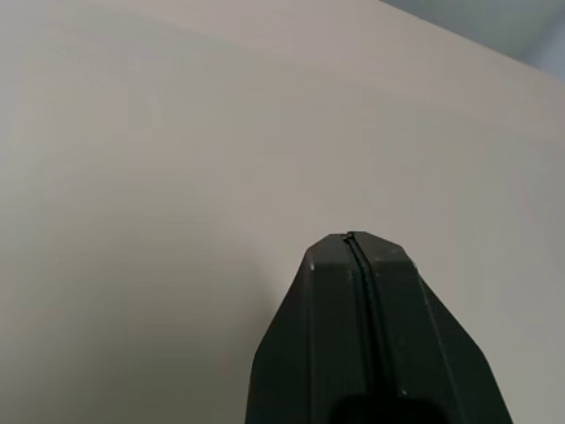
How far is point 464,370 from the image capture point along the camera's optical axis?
6.3 cm

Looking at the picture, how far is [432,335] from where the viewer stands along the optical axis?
0.065 meters

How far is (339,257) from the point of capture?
77 millimetres

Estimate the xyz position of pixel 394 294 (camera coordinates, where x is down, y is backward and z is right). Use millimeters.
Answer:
(11, -70, 15)

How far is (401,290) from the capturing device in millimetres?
70

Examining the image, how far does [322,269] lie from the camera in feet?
0.242

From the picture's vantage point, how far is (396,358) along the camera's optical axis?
2.41 inches

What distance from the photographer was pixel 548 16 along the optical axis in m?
0.817

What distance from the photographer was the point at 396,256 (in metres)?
0.077

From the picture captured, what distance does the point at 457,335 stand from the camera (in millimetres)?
68
